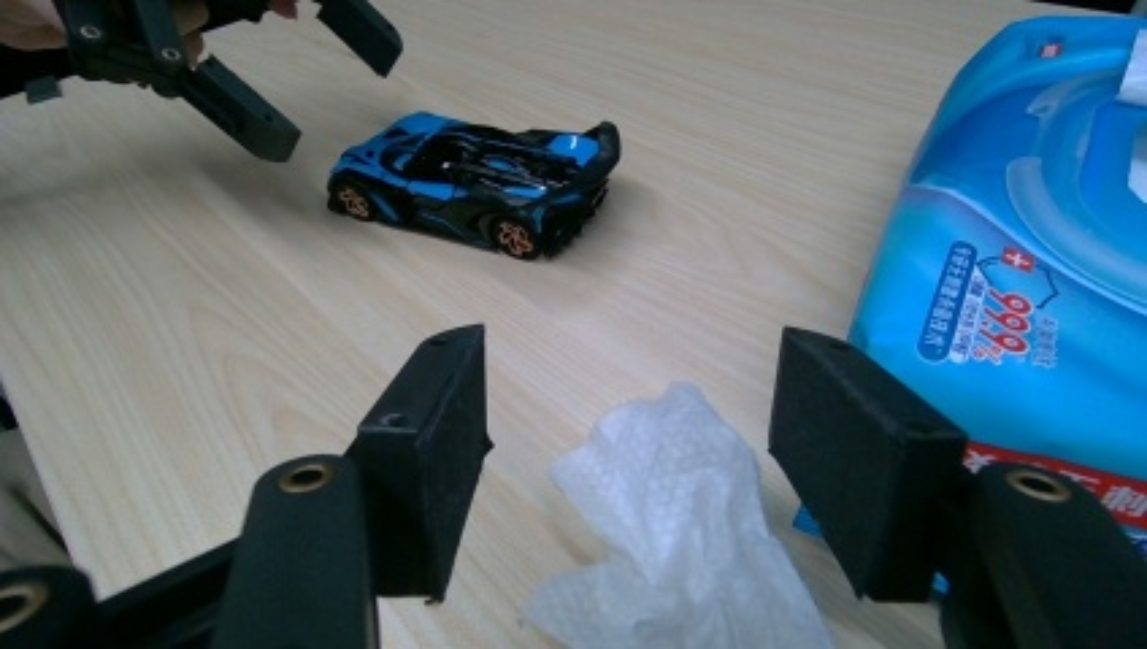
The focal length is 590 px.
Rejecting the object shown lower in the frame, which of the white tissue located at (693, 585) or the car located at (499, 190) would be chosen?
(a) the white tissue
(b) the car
(b) the car
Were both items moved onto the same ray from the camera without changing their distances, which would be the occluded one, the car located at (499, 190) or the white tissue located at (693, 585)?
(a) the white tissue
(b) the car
(b) the car
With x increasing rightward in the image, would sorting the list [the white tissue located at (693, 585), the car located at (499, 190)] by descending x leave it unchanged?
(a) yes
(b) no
(a) yes
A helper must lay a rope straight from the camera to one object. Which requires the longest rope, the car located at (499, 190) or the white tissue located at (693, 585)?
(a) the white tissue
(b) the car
(b) the car
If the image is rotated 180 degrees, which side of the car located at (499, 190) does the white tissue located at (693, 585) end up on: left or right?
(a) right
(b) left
(b) left
